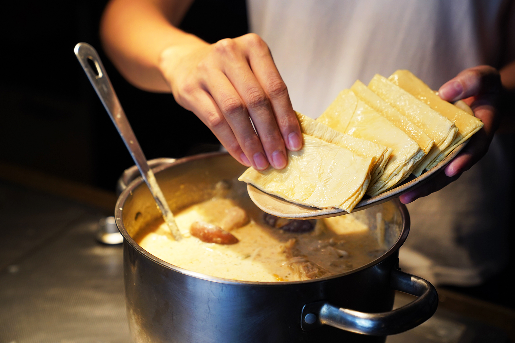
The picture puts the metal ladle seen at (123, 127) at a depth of 0.53 metres.
